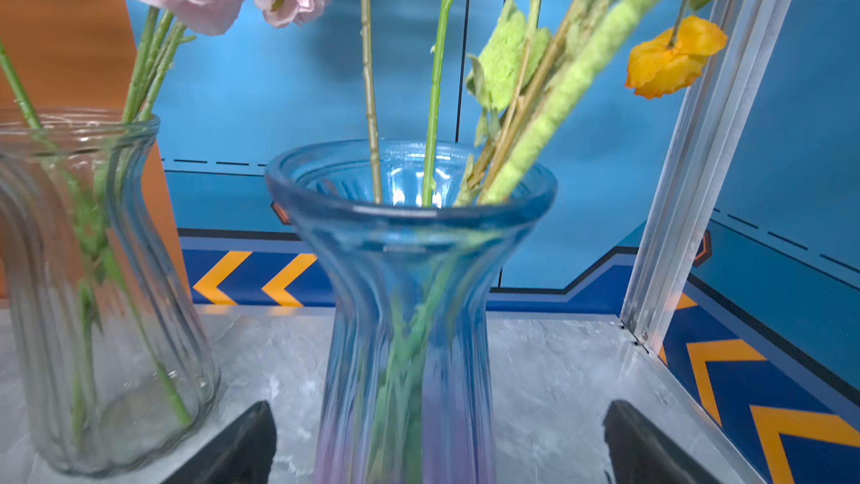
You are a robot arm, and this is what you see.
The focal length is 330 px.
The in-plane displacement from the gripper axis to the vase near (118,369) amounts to 0.21 metres to the left and 0.09 metres down.
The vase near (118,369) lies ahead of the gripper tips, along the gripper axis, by 0.09 metres.
